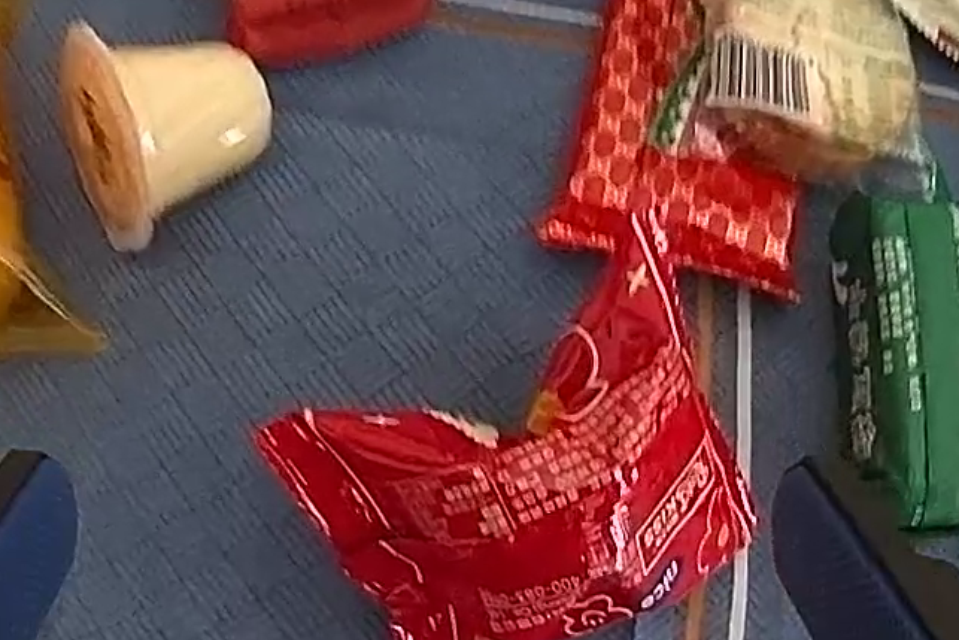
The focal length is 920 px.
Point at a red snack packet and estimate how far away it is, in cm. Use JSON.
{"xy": [491, 549], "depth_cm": 13.1}
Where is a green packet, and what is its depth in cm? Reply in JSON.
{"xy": [938, 373], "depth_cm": 16.3}
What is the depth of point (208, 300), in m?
0.19
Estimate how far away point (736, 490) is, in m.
0.16
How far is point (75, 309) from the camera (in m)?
0.19
